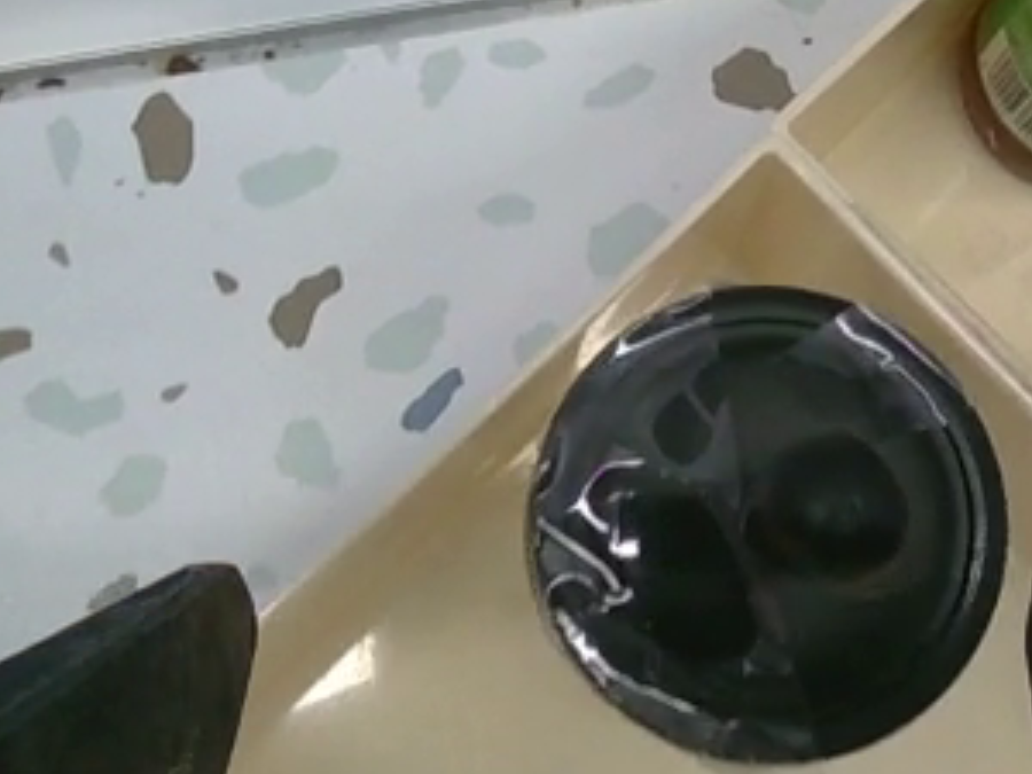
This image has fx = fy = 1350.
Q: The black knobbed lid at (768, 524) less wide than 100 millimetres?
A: Yes.
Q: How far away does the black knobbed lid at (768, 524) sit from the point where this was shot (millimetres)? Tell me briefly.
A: The camera is separated from the black knobbed lid at (768, 524) by 168 millimetres.
